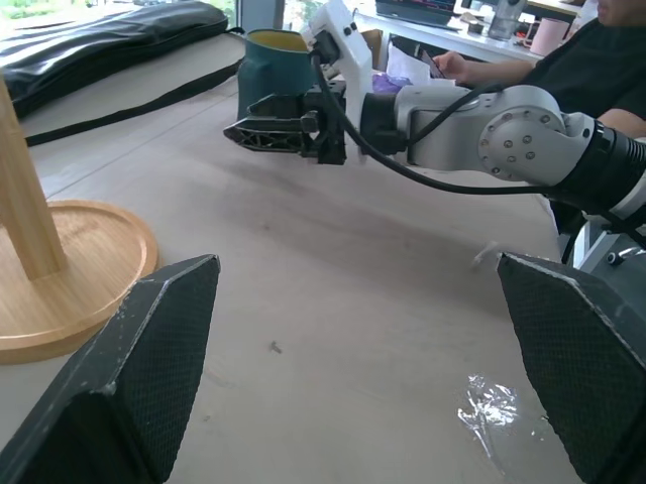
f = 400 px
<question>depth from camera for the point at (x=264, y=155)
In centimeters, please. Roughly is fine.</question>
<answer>39</answer>
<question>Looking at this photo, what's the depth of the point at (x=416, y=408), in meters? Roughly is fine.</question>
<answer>0.20</answer>
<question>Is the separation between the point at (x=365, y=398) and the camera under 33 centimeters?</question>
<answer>Yes</answer>
